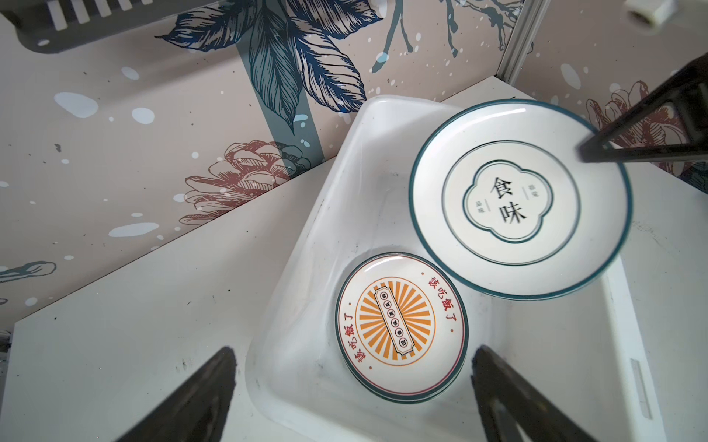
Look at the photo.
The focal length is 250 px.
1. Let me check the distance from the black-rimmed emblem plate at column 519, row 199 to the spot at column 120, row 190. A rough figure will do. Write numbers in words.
five hundred thirty-seven millimetres
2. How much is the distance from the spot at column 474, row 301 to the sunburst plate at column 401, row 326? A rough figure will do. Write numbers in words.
one hundred twenty-three millimetres
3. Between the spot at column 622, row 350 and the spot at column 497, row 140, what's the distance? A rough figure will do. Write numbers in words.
one hundred ninety-five millimetres
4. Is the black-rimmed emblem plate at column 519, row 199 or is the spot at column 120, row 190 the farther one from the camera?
the spot at column 120, row 190
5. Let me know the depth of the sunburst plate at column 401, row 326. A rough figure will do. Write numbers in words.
three hundred forty-nine millimetres
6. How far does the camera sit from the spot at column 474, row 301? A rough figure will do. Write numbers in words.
three hundred seventy-eight millimetres
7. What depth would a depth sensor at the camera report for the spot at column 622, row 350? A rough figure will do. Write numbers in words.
two hundred three millimetres
